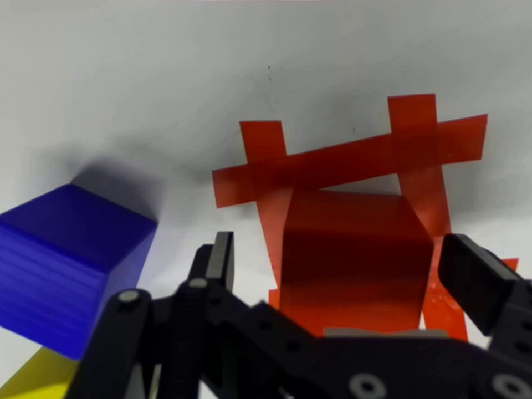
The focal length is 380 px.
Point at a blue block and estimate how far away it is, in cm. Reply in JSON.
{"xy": [68, 243], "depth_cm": 15.0}
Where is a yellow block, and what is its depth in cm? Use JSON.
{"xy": [41, 378], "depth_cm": 17.7}
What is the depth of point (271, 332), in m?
0.09
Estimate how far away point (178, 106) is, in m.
0.17
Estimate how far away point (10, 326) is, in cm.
15.9
